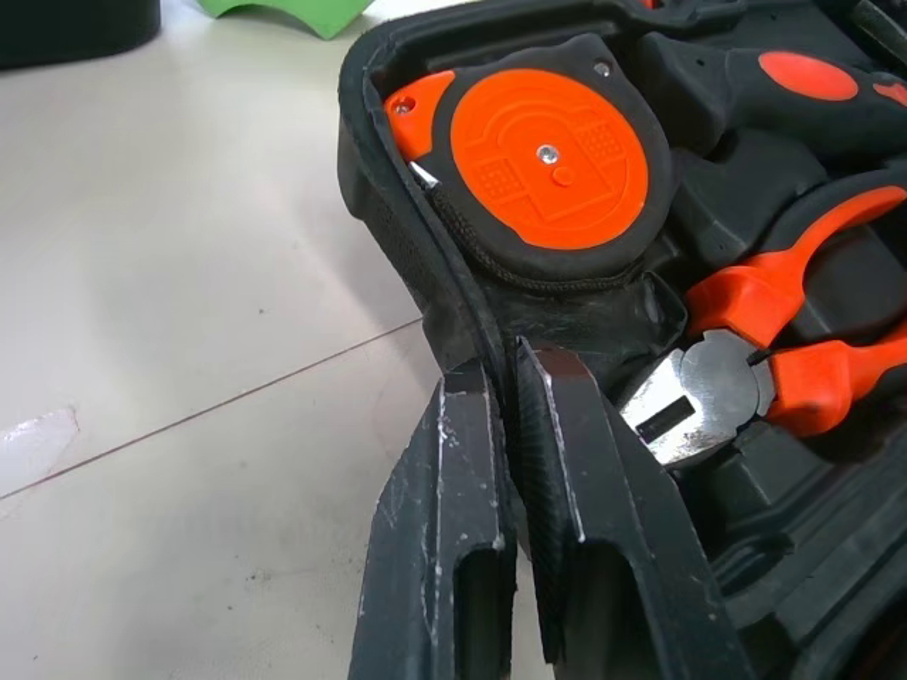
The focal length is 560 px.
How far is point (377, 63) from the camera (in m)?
0.127
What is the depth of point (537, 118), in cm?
12.4
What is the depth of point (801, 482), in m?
0.114
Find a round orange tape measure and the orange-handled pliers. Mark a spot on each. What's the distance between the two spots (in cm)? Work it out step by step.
Round orange tape measure: pixel (543, 145), depth ~ 12.1 cm
Orange-handled pliers: pixel (706, 390), depth ~ 11.8 cm
Difference across the image ~ 6.3 cm
Depth difference = 12.1 - 11.8 = 0.3 cm
Distance = sqrt(difference across the image**2 + depth difference**2) = sqrt(6.3**2 + 0.3**2) = 6.3 cm
